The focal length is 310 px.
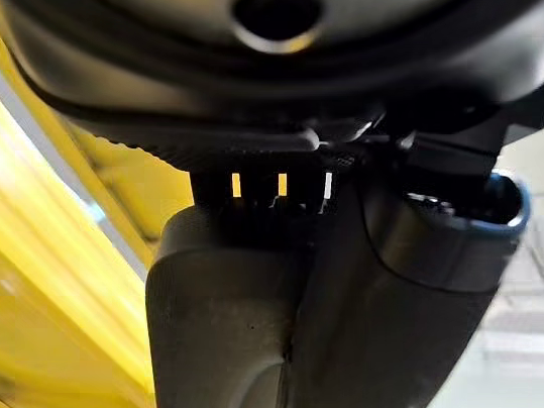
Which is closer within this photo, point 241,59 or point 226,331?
point 241,59

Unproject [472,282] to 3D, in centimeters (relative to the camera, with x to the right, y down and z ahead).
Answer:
(4.5, 1.8, 6.6)

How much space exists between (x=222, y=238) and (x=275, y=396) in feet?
0.21

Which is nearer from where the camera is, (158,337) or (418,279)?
(418,279)

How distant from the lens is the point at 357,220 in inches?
2.76

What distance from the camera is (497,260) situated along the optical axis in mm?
63

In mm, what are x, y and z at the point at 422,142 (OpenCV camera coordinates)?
(30, -12, 61)

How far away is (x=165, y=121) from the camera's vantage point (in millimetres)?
63

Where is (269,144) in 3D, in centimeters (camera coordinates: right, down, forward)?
(0.0, -1.3, 6.8)

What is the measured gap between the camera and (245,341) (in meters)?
0.10

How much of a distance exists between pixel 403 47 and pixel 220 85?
0.03 m

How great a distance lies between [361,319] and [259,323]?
0.04 metres

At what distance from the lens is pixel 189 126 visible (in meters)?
0.06

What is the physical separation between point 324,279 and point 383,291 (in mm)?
16

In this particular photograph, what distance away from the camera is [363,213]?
2.71 inches

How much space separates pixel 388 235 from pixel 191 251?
2.45 inches

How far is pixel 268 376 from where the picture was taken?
0.361ft

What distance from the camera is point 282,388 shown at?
0.10m

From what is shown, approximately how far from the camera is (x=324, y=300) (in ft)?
0.27

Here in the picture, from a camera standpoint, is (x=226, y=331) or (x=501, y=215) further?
(x=226, y=331)

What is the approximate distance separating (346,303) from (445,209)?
33 millimetres
